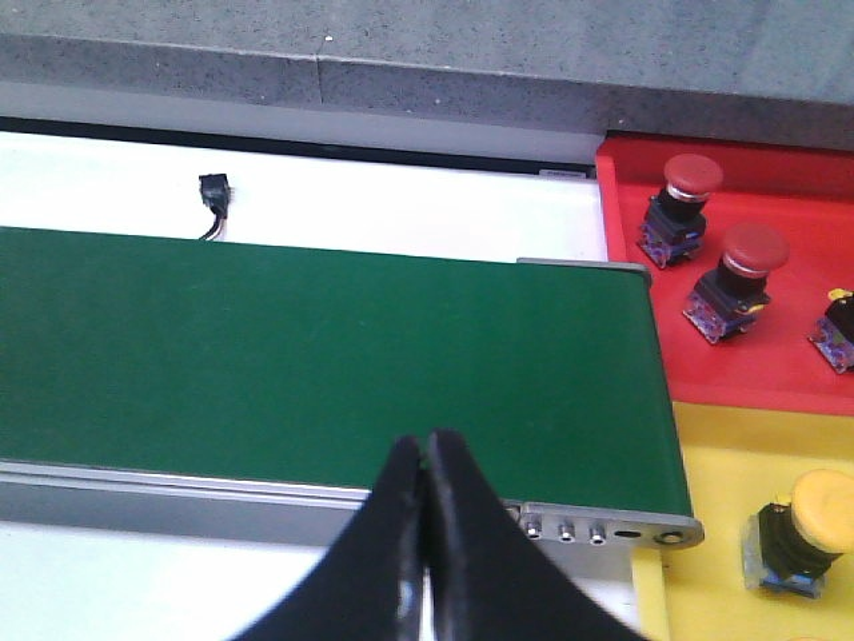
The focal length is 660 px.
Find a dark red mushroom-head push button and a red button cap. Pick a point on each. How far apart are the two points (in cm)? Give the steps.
Dark red mushroom-head push button: at (674, 221), depth ≈ 45.3 cm
Red button cap: at (695, 174), depth ≈ 43.0 cm
Difference across the image ≈ 2.8 cm
Depth difference = 45.3 - 43.0 = 2.3 cm
Distance = √(difference across the image² + depth difference²) = √(2.8² + 2.3²) = 3.6 cm
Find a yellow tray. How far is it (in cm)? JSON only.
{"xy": [745, 454], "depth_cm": 38.3}
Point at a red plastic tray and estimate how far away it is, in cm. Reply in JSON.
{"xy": [795, 190], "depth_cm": 52.8}
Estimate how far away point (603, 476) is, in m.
0.302
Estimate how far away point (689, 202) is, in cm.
43.7
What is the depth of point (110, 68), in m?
0.505
